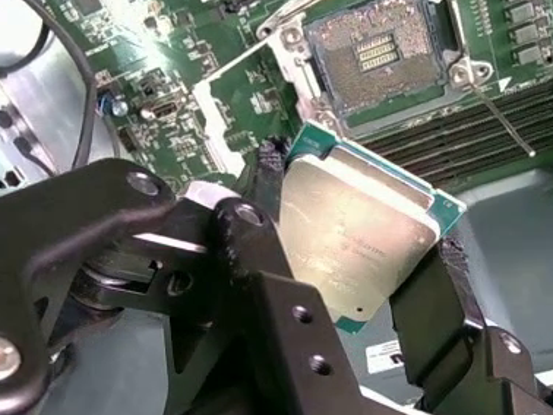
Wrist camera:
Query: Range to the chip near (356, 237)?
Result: Around 14.8 cm.
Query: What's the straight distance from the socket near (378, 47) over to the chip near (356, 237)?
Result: Around 16.6 cm.
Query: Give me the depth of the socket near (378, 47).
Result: Around 28.7 cm.
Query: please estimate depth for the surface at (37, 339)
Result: Around 6.9 cm.
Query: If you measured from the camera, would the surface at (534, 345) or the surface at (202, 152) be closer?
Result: The surface at (534, 345).
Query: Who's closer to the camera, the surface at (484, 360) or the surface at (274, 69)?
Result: The surface at (484, 360).
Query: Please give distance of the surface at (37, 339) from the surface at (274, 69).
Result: Around 24.7 cm.
